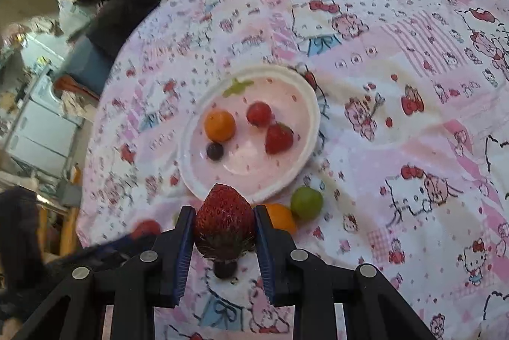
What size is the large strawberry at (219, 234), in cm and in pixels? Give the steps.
Actual size ≈ 3.4 cm
Edges: (203, 255), (246, 201)
Apparent size = √((246 - 203)² + (255 - 201)²) = 69 px
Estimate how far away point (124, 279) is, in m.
0.064
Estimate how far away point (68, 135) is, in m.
2.312
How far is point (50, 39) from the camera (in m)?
2.135
